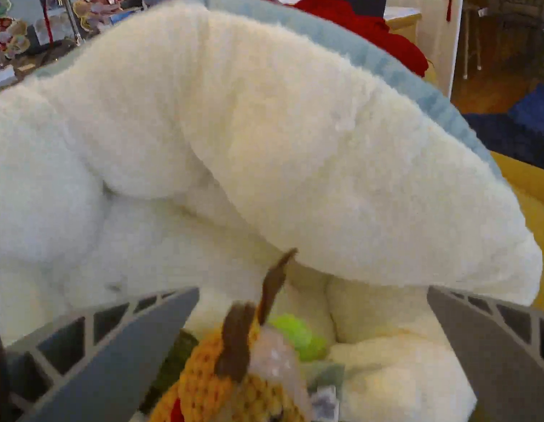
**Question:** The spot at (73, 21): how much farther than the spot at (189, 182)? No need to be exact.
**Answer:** about 970 millimetres

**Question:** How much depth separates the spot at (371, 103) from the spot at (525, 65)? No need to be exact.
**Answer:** about 2685 millimetres

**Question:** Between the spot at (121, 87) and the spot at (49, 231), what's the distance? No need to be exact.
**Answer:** about 129 millimetres

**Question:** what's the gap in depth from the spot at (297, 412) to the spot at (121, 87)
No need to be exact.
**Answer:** about 79 millimetres

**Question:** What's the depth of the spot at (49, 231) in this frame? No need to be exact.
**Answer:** about 277 millimetres

